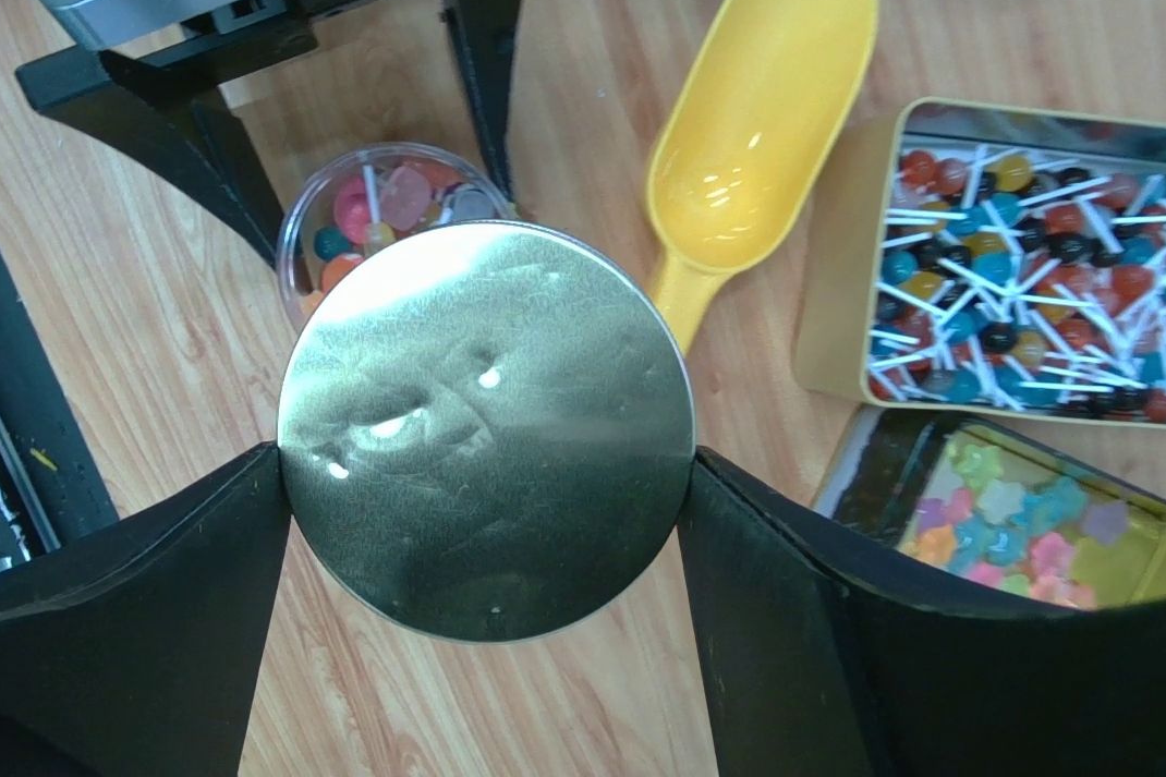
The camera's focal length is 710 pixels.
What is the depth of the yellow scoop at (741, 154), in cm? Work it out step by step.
Real size: about 6.0 cm
Edges: (668, 120), (811, 188)
Size in pixels = sqrt((811 - 668)^2 + (188 - 120)^2) = 158 px
Distance from the camera = focal length * real size / size in pixels = 710 * 6.0 / 158 = 27.0 cm
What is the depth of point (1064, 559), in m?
0.324
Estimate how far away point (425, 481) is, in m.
0.134
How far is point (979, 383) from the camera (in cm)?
29.7
